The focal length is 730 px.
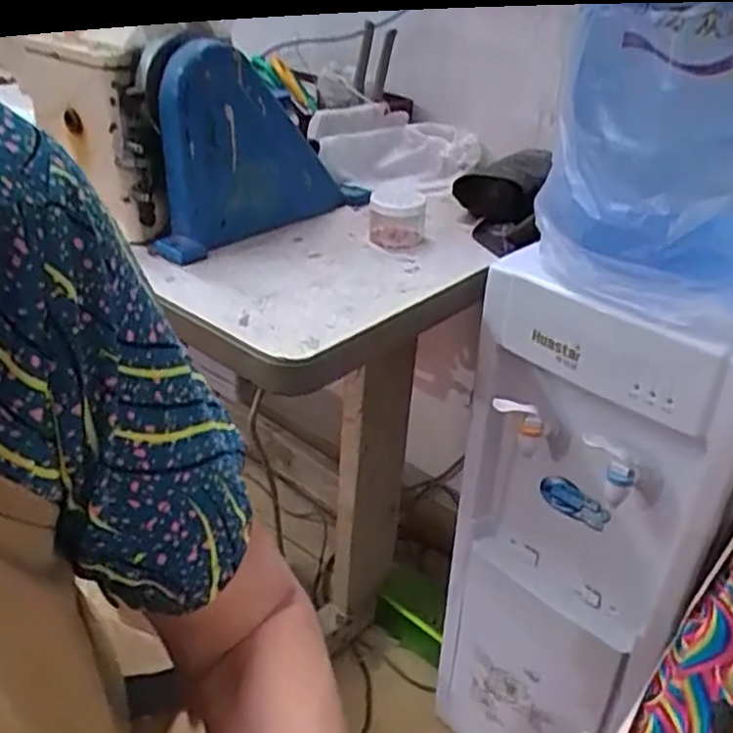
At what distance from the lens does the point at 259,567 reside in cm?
33.8

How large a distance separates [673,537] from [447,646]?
434 millimetres

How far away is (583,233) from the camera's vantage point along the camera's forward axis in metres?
0.69

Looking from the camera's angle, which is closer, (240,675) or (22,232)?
(22,232)

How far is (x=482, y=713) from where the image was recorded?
40.44 inches

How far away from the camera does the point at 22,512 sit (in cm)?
24.5

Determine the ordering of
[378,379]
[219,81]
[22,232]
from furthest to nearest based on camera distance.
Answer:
[378,379] > [219,81] > [22,232]

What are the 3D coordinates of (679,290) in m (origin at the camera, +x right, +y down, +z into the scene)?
(0.269, -0.065, 0.626)

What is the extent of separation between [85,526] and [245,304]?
1.503 feet

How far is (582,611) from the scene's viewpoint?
83.9 cm

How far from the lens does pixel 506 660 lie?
93.7cm

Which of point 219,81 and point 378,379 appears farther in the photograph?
point 378,379

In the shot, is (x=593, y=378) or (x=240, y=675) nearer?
(x=240, y=675)

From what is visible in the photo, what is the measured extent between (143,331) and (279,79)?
104.4 centimetres

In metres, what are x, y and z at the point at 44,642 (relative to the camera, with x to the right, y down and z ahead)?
(-0.112, 0.096, 0.253)

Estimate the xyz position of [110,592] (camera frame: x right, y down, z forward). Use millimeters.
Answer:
(-109, 97, 311)

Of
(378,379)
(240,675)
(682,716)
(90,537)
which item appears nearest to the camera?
(90,537)

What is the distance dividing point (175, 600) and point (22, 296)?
0.15 m

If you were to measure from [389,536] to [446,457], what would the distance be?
0.18 m

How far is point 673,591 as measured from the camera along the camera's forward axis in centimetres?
78.2

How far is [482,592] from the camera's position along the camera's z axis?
0.94m

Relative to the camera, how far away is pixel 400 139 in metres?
1.19

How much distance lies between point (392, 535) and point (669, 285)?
851 millimetres
